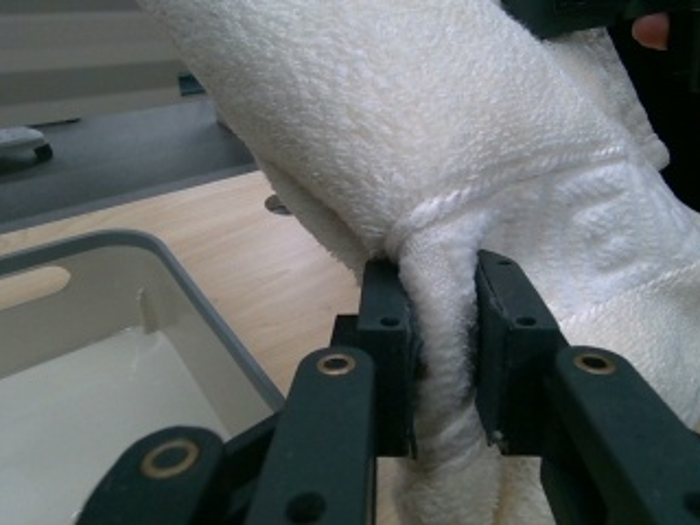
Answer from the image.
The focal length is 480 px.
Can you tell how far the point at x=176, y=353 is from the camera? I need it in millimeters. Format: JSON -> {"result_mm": 361}
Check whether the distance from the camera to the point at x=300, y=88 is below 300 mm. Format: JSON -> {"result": true}
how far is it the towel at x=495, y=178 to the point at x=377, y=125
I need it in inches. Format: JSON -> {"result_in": 1.1}
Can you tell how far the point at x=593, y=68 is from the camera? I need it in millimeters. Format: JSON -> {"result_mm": 172}
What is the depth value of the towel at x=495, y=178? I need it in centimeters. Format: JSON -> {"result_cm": 10.0}
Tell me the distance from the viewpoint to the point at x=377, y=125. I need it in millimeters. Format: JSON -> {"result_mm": 91}
